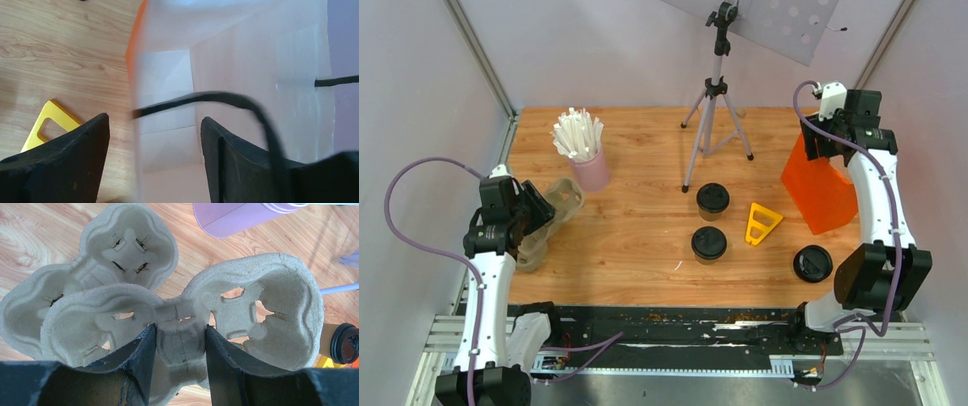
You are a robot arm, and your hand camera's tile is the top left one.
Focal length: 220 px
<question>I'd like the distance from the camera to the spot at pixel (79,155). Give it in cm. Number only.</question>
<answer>9.6</answer>
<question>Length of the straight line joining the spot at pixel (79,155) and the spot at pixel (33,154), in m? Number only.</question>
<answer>0.021</answer>
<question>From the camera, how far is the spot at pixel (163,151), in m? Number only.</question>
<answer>0.395</answer>
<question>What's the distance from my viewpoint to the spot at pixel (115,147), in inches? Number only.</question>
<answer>14.6</answer>
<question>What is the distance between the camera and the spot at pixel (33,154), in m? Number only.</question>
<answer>0.078</answer>
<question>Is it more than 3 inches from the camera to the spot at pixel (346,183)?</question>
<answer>No</answer>
